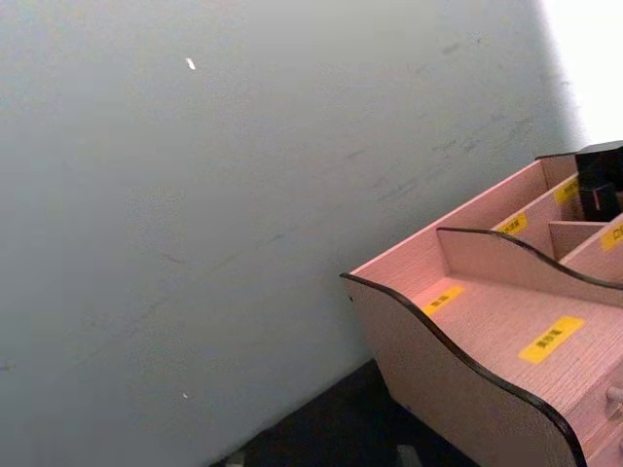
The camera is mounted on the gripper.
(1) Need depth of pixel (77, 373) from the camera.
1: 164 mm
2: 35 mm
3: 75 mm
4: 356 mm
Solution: 4
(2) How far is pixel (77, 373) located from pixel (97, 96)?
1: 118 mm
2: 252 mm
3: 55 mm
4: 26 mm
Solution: 2
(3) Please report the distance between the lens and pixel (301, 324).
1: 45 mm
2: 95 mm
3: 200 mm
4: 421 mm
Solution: 4
